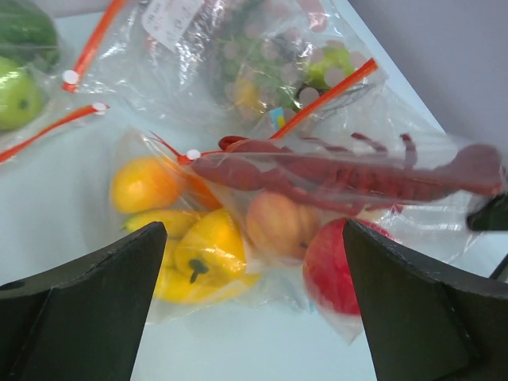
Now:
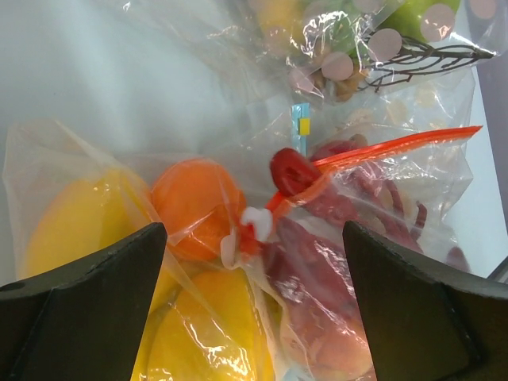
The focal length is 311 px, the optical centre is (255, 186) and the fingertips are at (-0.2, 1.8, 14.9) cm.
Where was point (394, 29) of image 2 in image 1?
[311, 87]
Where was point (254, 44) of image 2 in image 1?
[235, 117]
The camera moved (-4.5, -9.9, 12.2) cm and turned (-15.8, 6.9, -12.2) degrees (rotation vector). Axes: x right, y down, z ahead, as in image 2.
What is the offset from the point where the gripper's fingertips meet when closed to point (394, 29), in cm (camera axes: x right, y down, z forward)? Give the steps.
Same point in image 1: (311, 87)
Lens distortion: small
With the camera's turn undone = (311, 87) rotated by (15.8, -6.9, 12.2) degrees = (309, -3)
Shift in x = 309 − 394 = -85 px
Pixels from centre = 309 − 255 = 54 px
Depth = (focal length × move right − pixels from centre × move ahead) ÷ shift = (311 × (-4.5) − 54 × 12.2) ÷ (-85) = (-1399.5 − 658.8) ÷ (-85) = -2058.3 ÷ (-85) = 24.2 cm
Right of the camera = (x − centre x) × depth ÷ focal length = (394 − 255) × 24.2 ÷ 311 = 10.8 cm
Down from the camera = (y − centre y) × depth ÷ focal length = (29 − 186) × 24.2 ÷ 311 = -12.2 cm
Offset = (right, down, depth) − fingertips = (10.8, -12.2, 24.2) − (-0.2, 1.8, 14.9) = (11.0, -14.0, 9.3) cm
If I closed now, would that point be between the fingertips? no
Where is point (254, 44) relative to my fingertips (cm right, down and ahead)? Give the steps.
Same point in image 1: (235, 117)
Lens distortion: small
With the camera's turn undone = (235, 117) rotated by (15.8, -6.9, 12.2) degrees = (220, 10)
Shift in x = 220 − 254 = -34 px
Pixels from centre = 220 − 255 = -35 px
Depth = (focal length × move right − pixels from centre × move ahead) ÷ shift = (311 × (-4.5) − (-35) × 12.2) ÷ (-34) = (-1399.5 − (-427)) ÷ (-34) = -972.5 ÷ (-34) = 28.6 cm
Right of the camera = (x − centre x) × depth ÷ focal length = (254 − 255) × 28.6 ÷ 311 = -0.1 cm
Down from the camera = (y − centre y) × depth ÷ focal length = (44 − 186) × 28.6 ÷ 311 = -13.1 cm
Offset = (right, down, depth) − fingertips = (-0.1, -13.1, 28.6) − (-0.2, 1.8, 14.9) = (0.1, -14.9, 13.7) cm
If I closed now, would that point be between the fingertips? no
